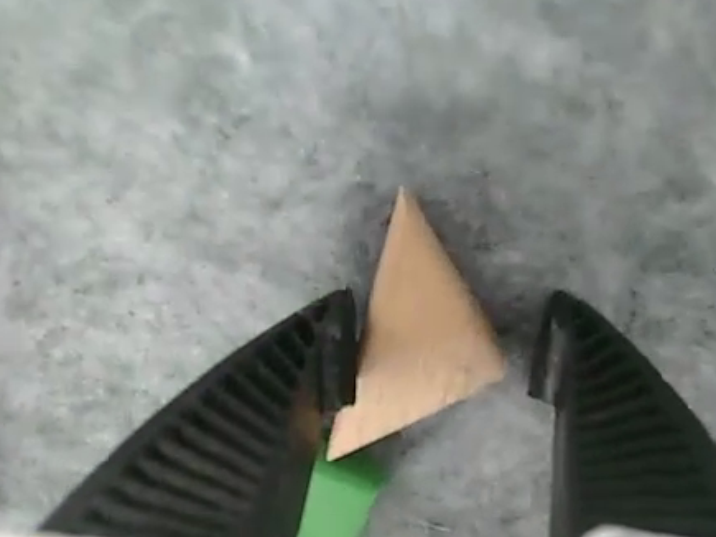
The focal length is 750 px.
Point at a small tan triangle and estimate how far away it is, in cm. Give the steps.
Pixel: (415, 315)
Endpoints: (367, 323), (504, 361)
Size in pixels = √((504 - 367)² + (361 - 323)²) = 142 px
Physical size ≈ 2.4 cm
Depth = focal length × physical size / size in pixels = 750 × 2.4 / 142 = 12.7 cm
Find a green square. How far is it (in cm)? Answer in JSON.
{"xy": [334, 516], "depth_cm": 13.1}
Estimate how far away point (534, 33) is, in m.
0.11
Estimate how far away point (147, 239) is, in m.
0.12
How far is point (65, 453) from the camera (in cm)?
14.1
